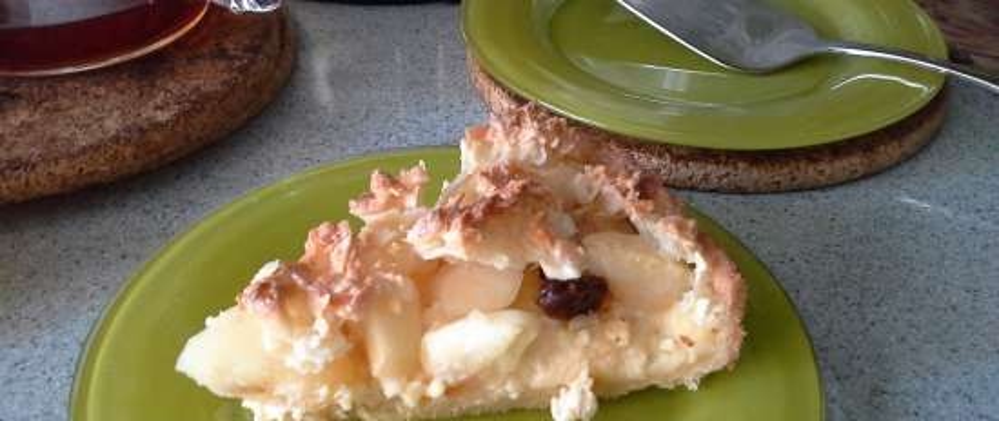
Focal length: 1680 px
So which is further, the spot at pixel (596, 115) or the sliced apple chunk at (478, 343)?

The spot at pixel (596, 115), by depth.

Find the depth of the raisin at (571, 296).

About 42.3 centimeters from the camera.

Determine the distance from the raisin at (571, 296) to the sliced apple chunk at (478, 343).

Best guess: 2.7 centimeters.

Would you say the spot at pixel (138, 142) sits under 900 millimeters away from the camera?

Yep

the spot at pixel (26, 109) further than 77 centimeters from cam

Nope

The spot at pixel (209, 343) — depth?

Roughly 41.8 centimeters.

